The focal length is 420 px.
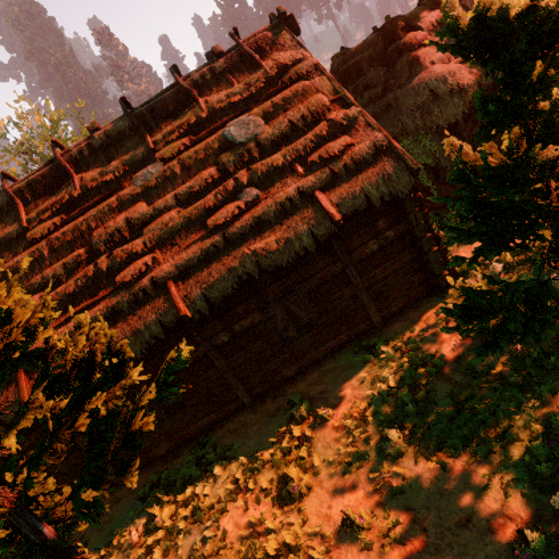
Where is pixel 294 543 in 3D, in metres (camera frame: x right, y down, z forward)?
(0.24, 4.40, 6.97)

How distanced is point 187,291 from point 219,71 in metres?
6.46

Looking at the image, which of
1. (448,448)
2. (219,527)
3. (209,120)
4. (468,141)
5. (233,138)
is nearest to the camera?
(448,448)

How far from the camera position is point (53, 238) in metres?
11.0

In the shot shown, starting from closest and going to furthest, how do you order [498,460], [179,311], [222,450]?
[498,460]
[179,311]
[222,450]

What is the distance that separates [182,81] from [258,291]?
6360 millimetres

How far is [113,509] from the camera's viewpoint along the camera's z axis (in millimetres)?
10411

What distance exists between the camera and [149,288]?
32.4 feet

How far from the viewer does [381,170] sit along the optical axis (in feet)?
32.1

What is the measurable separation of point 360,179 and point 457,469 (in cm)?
622

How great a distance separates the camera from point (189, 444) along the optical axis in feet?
36.5

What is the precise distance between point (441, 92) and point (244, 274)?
8.70 m

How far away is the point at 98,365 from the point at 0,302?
1400 millimetres

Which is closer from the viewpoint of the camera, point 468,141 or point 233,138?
point 233,138

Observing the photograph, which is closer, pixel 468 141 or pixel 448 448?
pixel 448 448

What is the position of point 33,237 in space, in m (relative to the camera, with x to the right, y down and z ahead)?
(-6.45, -1.12, 11.13)

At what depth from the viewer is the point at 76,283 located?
34.1 ft

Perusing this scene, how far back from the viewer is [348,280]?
10.7 m

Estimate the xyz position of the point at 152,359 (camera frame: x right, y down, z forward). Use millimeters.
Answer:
(-3123, 1945, 10308)

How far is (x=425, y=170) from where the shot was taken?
15.5 metres

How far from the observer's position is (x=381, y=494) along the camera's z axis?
719cm

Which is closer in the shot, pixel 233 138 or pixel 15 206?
pixel 233 138

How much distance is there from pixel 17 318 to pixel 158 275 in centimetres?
491
